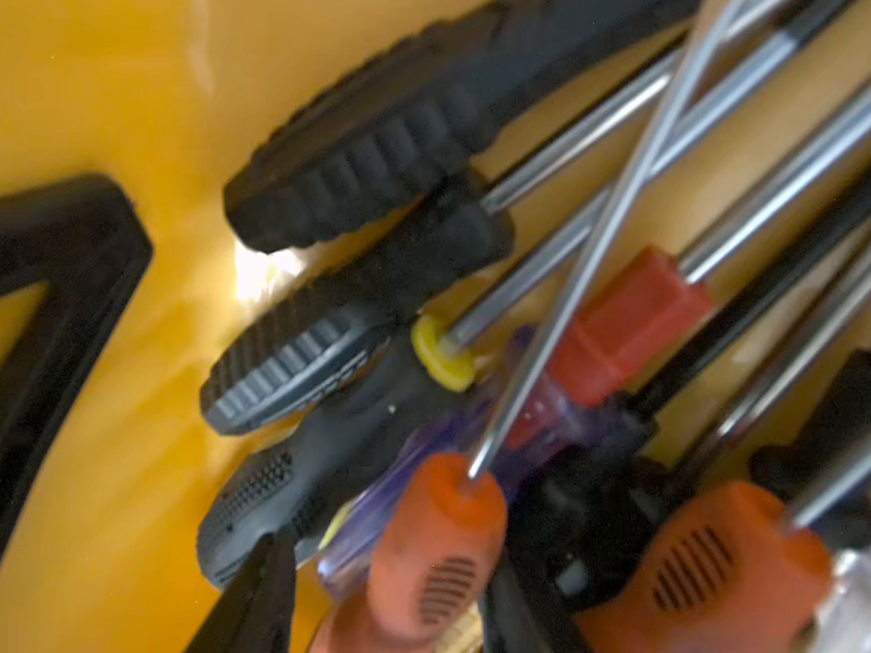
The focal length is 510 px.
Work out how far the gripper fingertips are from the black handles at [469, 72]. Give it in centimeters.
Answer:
8.1
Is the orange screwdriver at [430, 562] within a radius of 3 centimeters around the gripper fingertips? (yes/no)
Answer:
Yes.
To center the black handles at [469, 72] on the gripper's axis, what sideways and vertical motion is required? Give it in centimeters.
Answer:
1.0 right and 8.0 up
